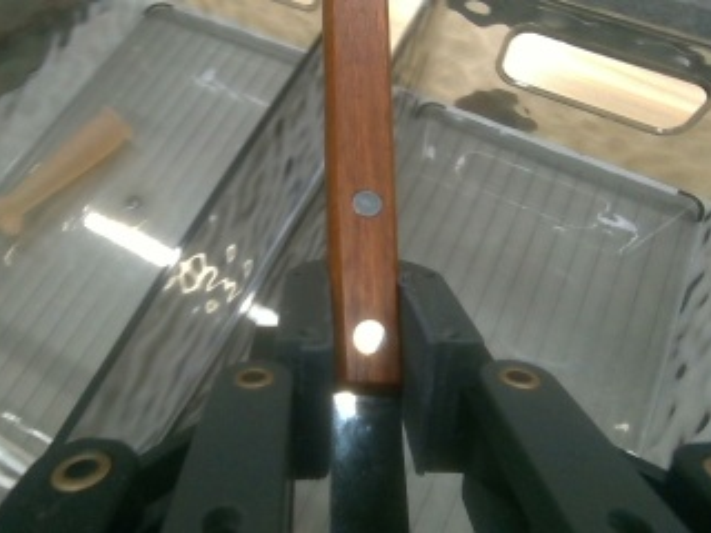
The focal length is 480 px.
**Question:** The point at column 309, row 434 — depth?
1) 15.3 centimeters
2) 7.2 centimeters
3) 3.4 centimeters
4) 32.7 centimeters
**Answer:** 2

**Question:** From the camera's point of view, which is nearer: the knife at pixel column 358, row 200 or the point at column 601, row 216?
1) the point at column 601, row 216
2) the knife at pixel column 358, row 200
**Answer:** 2

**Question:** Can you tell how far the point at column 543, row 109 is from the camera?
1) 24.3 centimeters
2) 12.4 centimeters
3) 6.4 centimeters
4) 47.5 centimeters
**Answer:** 1

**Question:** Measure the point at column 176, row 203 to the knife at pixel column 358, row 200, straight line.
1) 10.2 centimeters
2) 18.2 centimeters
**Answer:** 2

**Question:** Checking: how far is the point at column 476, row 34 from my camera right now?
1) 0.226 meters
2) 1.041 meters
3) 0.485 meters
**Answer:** 1

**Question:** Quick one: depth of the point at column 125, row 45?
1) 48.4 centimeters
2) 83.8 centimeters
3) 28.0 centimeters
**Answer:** 3

